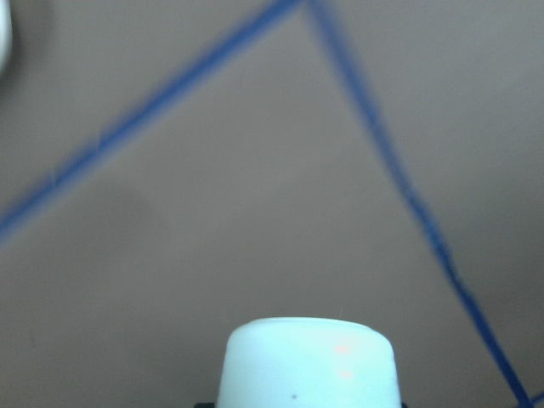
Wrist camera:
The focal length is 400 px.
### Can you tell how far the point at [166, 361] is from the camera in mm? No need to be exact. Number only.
297

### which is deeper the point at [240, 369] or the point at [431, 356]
point at [431, 356]

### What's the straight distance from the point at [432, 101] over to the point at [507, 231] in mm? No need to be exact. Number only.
117

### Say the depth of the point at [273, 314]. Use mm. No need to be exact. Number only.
288

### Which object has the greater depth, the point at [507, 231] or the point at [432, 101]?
point at [507, 231]

